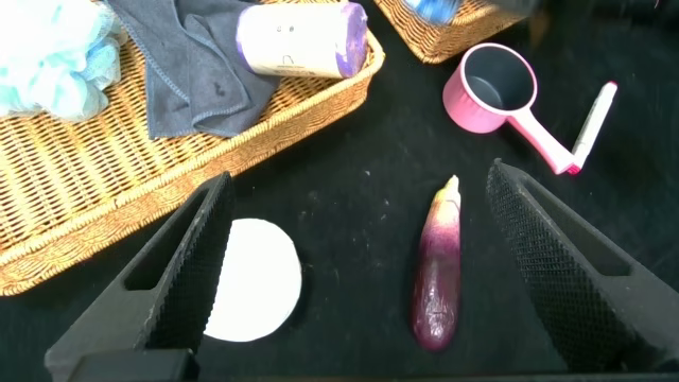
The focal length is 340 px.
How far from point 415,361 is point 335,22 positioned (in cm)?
30.6

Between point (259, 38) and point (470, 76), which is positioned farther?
point (470, 76)

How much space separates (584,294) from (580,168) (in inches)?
15.17

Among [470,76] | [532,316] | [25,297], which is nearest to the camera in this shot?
[25,297]

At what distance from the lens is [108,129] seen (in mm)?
328

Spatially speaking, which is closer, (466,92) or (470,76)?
(466,92)

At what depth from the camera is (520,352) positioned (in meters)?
0.323

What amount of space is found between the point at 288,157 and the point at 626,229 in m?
0.389

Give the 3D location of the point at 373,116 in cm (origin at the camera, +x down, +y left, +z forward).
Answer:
(-8.2, -4.6, 38.1)

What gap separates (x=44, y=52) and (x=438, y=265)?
361mm

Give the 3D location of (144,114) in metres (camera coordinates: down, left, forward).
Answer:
(-0.075, 0.186, 0.338)

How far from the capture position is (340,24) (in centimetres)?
28.9

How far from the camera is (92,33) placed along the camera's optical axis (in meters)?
0.284

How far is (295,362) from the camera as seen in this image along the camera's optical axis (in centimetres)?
29.5

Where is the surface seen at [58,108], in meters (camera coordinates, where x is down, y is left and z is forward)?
(-0.068, 0.231, 0.286)

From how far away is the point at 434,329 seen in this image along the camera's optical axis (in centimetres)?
28.5

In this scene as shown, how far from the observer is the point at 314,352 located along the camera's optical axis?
0.299m

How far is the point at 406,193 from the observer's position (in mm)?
358

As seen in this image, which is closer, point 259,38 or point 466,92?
point 259,38

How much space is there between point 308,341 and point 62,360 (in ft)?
0.862

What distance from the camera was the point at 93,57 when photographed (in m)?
0.296

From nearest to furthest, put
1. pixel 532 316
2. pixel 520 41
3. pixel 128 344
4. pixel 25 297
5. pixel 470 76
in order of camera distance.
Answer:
pixel 128 344 → pixel 25 297 → pixel 532 316 → pixel 470 76 → pixel 520 41

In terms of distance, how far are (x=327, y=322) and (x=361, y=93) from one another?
0.755 ft
